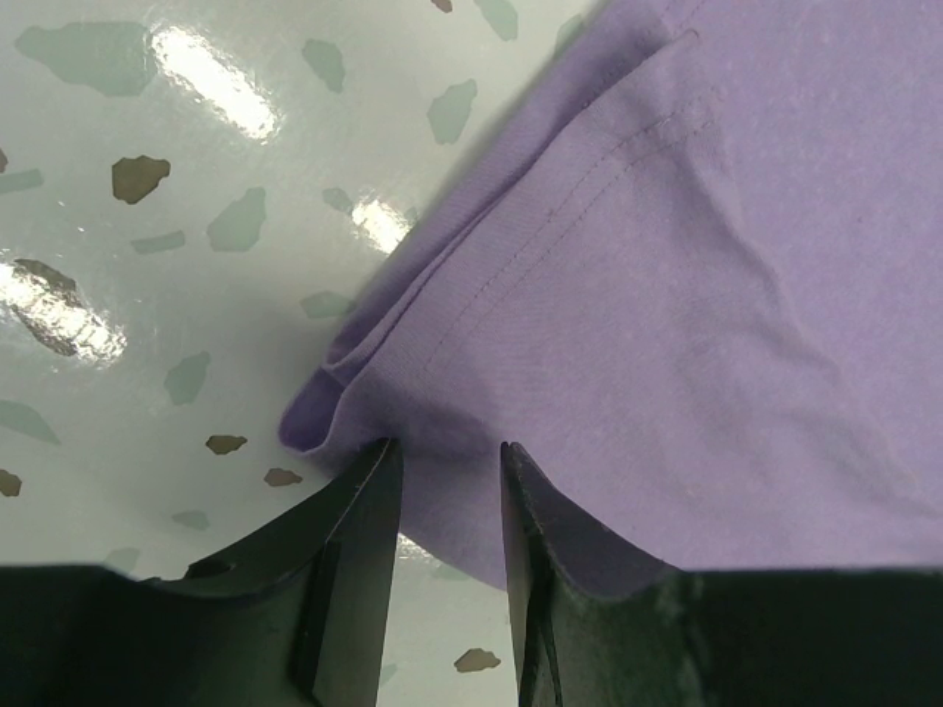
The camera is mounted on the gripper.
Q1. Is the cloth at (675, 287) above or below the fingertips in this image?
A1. Above.

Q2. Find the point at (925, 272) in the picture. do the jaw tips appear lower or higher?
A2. Lower.

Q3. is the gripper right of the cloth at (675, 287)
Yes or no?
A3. No.

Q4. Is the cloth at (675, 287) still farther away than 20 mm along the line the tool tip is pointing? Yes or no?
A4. Yes.

